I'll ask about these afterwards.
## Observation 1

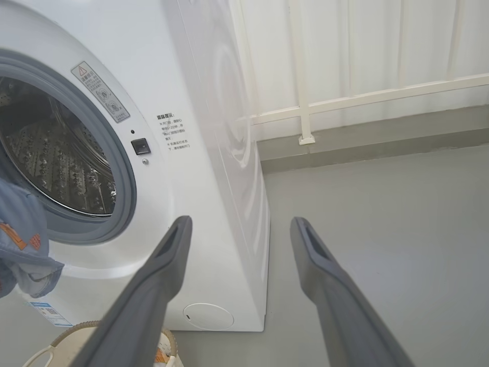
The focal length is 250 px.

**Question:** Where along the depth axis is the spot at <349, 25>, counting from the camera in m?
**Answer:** About 1.052 metres

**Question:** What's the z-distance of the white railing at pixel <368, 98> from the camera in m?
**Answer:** About 1.141 metres

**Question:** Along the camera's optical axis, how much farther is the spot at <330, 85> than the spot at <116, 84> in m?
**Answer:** About 0.894 metres

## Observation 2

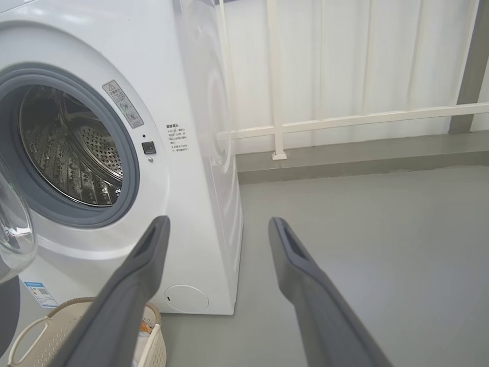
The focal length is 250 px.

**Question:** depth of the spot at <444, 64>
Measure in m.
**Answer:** About 1.207 metres

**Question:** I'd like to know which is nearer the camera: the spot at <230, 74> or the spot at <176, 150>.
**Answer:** The spot at <176, 150>

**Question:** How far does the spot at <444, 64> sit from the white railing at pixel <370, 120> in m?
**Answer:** About 0.359 metres

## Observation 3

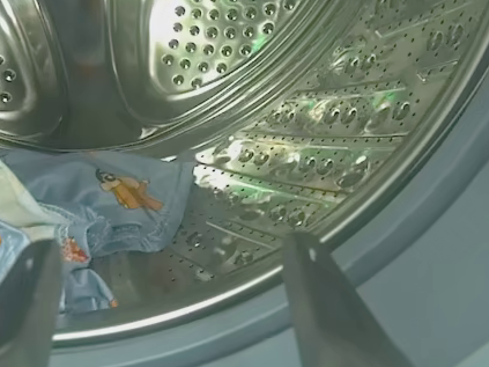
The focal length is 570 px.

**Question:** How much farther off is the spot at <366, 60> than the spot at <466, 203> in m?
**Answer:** About 0.243 metres

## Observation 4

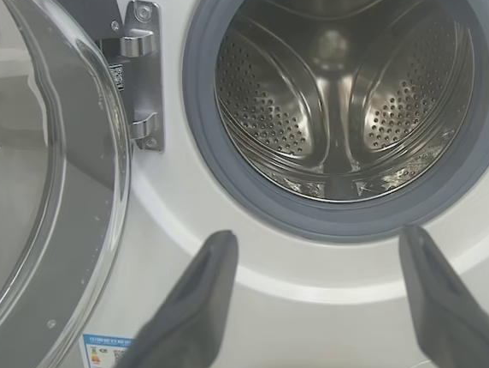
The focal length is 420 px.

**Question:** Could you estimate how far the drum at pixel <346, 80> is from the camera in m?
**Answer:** About 0.721 metres

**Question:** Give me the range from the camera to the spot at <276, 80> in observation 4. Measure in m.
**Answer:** About 0.753 metres

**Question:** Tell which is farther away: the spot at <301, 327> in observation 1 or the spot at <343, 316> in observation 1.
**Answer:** The spot at <301, 327> in observation 1

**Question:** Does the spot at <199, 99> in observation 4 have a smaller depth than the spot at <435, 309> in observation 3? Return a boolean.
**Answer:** False

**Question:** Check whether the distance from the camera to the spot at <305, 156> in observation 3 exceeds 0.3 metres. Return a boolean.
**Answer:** True

